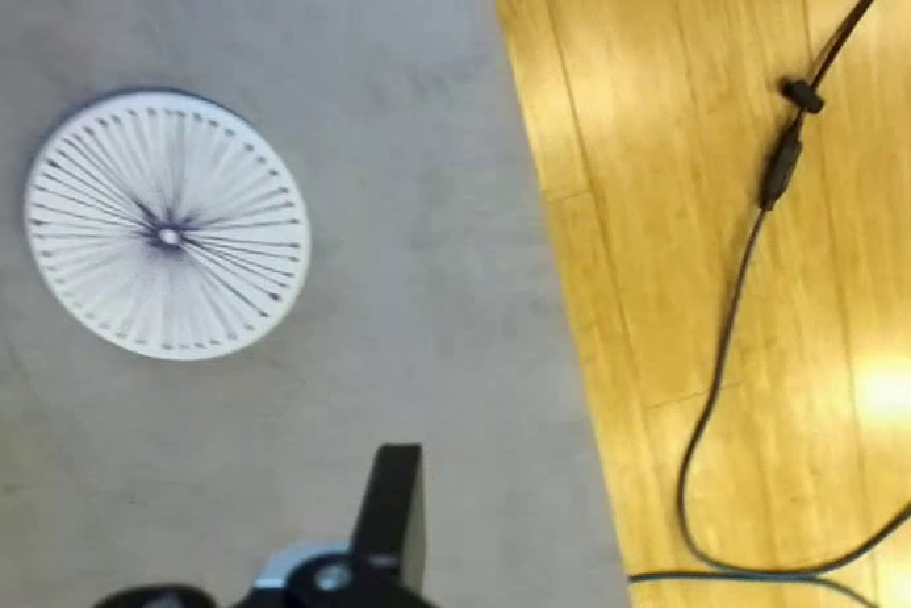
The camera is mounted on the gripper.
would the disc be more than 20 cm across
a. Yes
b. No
b.
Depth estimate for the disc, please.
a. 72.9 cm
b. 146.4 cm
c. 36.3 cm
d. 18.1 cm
c.
